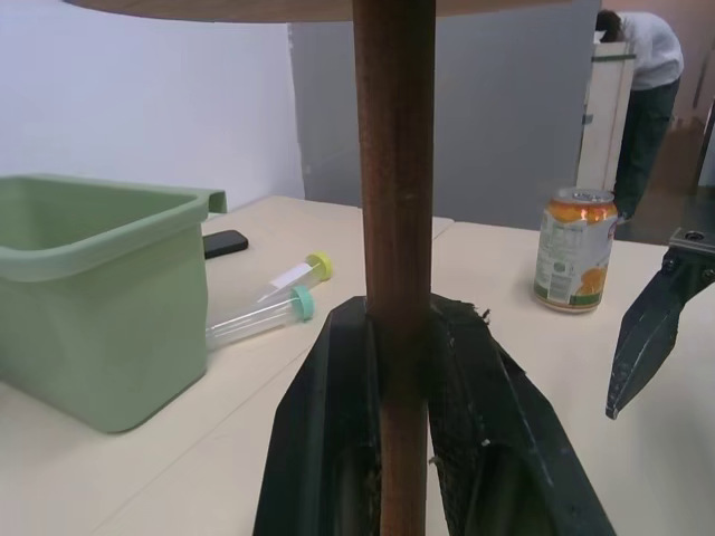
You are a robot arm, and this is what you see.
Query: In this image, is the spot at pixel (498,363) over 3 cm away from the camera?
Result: Yes
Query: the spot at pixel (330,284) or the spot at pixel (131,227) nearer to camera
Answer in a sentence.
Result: The spot at pixel (131,227) is closer.
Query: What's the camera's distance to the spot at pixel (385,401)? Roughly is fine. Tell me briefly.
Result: Roughly 9 cm.
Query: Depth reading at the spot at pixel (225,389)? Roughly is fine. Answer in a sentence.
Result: That's 34 cm.
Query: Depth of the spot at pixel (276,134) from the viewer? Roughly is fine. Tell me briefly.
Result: About 85 cm.
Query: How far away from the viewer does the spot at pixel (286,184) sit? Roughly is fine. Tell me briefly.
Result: Looks like 90 cm.
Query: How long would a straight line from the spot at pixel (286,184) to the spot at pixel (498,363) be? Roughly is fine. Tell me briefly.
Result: Somewhere around 87 cm.
